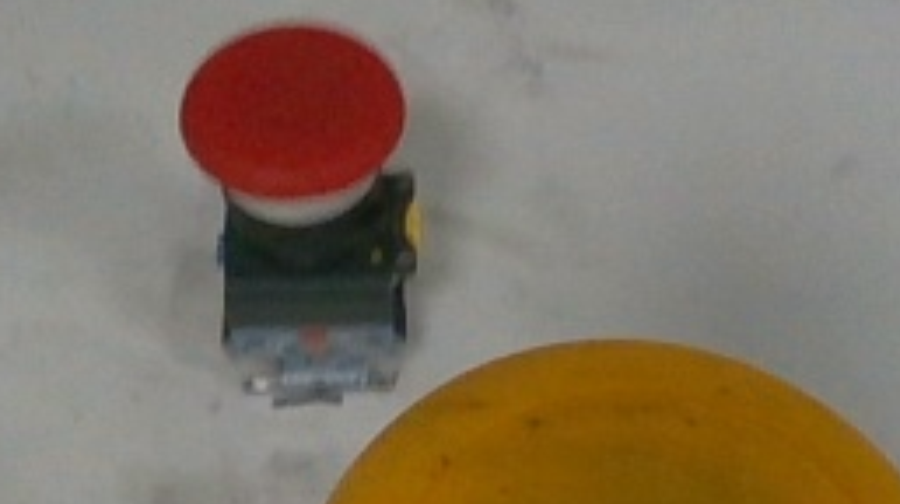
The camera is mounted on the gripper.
How far should the jaws open to grab the red-capped button at (x=295, y=113)?
A. 8.4 cm
B. 0.8 cm
C. 3.8 cm
D. 1.7 cm
C
I want to know how far the red-capped button at (x=295, y=113) is from the camera.
A. 36.8 cm
B. 9.9 cm
C. 15.4 cm
D. 23.8 cm
D
